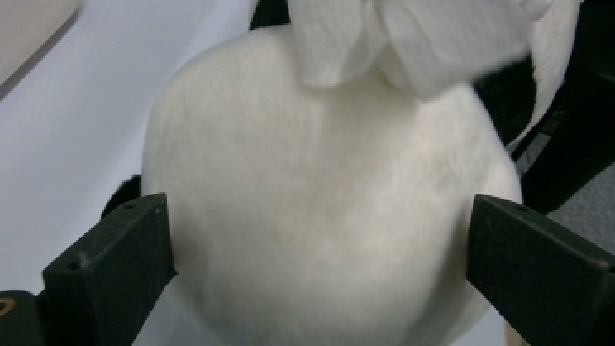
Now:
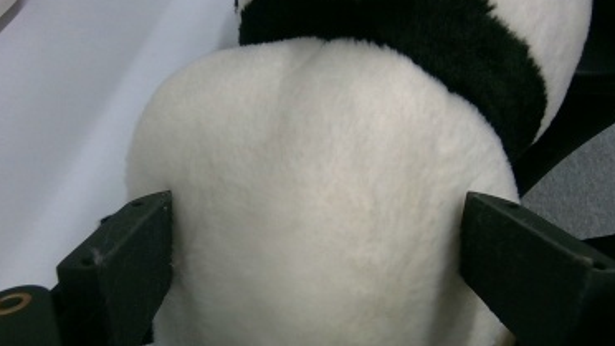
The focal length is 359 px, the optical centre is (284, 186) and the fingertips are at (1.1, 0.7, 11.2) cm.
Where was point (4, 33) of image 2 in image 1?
[60, 44]
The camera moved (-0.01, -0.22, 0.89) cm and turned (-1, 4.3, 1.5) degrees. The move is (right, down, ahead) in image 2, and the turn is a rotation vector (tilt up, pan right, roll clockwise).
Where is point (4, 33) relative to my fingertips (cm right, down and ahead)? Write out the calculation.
In image 1: (60, 44)
Lens distortion: small
Corrected for the turn = (60, 44) rotated by (1, -4.3, -1.5) degrees = (15, 36)
Parallax in x = 15 − 4 = 11 px
Pixels from centre = 15 − 284 = -269 px
Depth = (focal length × move right − pixels from centre × move ahead) ÷ parallax = (359 × (-0.01) − (-269) × 0.89) ÷ 11 = (-3.59 − (-239.41)) ÷ 11 = 235.82 ÷ 11 = 21.4 cm
Right of the camera ≈ -16.9 cm
Down from the camera ≈ -9.2 cm
From the fingertips = (right, down, depth) − fingertips = (-16.9, -9.2, 21.4) − (1.1, 0.7, 11.2) = (-18.0, -9.9, 10.2) cm
Between the fingers? no
